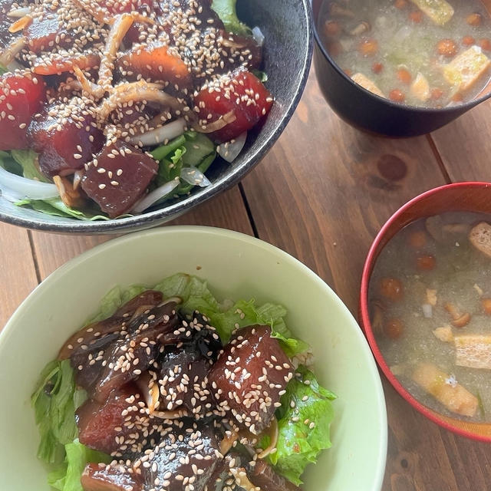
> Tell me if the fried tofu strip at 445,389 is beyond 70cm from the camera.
Nope
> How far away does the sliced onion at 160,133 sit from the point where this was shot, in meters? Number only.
0.320
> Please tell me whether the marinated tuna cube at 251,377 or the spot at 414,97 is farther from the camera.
spot at 414,97
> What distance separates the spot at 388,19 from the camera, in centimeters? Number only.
36.5
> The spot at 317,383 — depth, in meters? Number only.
0.328
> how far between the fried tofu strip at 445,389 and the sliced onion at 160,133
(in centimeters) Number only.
16.4
